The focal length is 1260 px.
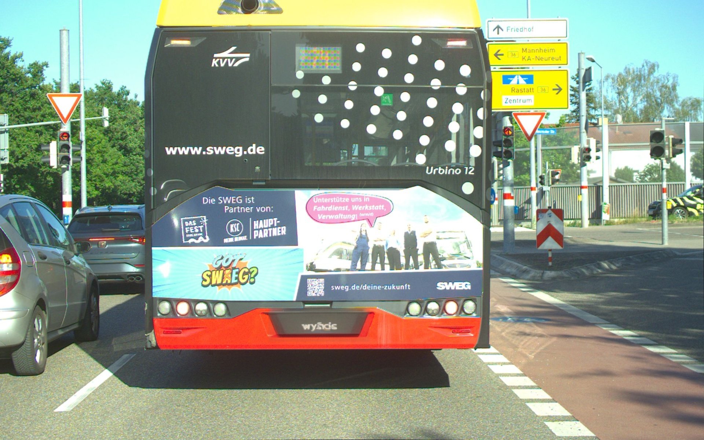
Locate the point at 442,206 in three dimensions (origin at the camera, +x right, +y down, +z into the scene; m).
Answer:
(0.67, -0.07, 9.08)

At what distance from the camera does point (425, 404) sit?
919 centimetres

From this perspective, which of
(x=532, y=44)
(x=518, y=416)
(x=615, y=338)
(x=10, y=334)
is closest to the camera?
(x=518, y=416)

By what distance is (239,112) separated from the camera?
356 inches

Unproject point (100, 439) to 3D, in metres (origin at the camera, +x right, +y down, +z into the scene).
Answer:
(-1.56, 1.40, 7.89)

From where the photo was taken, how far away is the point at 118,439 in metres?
7.90

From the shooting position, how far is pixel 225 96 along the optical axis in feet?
29.6

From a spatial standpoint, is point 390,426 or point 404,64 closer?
point 390,426

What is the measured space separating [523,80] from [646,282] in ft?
31.9

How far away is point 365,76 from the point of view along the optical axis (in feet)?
29.6

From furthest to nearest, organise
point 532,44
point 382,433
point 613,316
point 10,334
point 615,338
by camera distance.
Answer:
1. point 532,44
2. point 613,316
3. point 615,338
4. point 10,334
5. point 382,433

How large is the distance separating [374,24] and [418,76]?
1.58ft

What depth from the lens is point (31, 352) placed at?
34.6 feet

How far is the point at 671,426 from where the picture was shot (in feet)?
27.6

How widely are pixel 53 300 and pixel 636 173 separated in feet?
187

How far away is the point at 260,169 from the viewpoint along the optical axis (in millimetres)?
8996

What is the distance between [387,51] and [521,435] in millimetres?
2838

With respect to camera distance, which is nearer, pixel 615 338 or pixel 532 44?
pixel 615 338

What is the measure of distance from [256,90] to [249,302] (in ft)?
5.00

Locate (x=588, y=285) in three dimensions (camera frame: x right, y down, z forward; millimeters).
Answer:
(4063, 1176, 21371)

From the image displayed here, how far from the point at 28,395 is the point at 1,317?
3.98 ft

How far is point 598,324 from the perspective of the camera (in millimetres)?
15068

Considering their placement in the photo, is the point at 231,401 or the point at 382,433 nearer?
the point at 382,433
